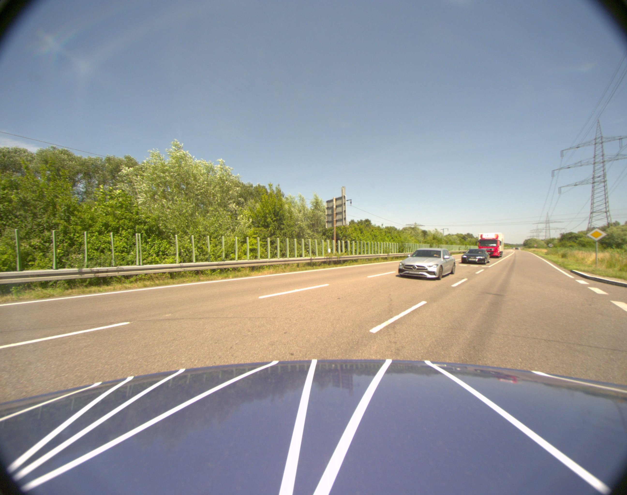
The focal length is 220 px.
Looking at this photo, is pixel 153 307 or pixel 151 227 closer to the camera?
pixel 153 307

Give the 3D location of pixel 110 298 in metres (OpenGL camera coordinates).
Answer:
(-6.23, -1.47, -6.74)

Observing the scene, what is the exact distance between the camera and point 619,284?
31.1ft

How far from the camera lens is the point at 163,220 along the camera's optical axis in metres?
10.9

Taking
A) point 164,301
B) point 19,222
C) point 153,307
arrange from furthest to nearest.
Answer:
point 19,222 > point 164,301 > point 153,307

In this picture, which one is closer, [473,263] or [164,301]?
[164,301]

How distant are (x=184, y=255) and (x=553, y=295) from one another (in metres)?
15.4

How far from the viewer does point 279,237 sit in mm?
16046

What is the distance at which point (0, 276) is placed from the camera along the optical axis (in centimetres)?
610

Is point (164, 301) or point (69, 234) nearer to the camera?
point (164, 301)

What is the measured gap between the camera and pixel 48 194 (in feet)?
28.5

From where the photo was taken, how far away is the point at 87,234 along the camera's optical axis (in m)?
8.89

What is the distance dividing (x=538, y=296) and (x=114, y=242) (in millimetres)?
16322

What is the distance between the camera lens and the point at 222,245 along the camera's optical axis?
10.7 m

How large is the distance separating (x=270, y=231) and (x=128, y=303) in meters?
9.56

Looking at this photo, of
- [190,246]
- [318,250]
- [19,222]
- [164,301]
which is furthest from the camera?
[318,250]

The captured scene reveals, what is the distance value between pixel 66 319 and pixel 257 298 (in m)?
4.16

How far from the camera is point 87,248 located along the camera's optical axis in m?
8.74

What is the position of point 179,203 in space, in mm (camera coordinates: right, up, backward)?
(-6961, 2384, -11297)

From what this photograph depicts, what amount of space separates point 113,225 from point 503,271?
872 inches

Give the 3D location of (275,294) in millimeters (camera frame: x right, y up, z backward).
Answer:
(-1333, -1498, -7501)

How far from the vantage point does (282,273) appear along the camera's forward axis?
12.4 meters

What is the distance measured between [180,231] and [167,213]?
1017 mm
